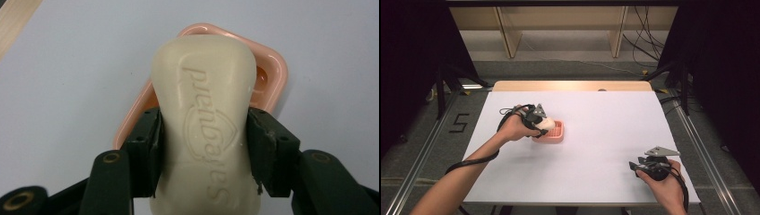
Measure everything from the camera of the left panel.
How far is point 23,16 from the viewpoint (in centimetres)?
24.4

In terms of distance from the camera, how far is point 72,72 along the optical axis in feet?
0.679

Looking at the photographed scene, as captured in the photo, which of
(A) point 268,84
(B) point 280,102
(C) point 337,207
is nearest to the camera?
(C) point 337,207

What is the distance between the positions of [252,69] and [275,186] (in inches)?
1.89

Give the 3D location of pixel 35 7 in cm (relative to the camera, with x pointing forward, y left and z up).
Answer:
(24.4, 18.9, 12.3)

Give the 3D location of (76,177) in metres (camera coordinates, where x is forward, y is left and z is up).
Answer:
(0.177, 0.101, -0.062)

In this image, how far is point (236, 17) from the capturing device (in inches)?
7.33

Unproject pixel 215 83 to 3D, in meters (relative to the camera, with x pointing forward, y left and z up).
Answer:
(0.081, -0.010, 0.010)

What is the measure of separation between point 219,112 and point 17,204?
0.220 ft

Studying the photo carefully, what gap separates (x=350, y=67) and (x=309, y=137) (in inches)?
2.56

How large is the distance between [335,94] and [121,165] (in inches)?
6.44

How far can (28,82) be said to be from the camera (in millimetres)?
215

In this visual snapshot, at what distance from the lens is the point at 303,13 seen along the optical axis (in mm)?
175

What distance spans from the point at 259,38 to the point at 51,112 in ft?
0.693

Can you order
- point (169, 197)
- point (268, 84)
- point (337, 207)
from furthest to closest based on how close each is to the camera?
point (268, 84), point (169, 197), point (337, 207)

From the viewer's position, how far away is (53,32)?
226mm

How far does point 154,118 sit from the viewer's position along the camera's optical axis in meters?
0.087

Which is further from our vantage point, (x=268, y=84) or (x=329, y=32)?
(x=329, y=32)

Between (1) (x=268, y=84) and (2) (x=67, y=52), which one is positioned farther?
(2) (x=67, y=52)

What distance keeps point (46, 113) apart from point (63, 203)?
0.581 ft

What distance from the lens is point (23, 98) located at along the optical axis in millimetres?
210

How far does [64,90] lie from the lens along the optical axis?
203 millimetres

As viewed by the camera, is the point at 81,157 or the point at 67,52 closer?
the point at 81,157
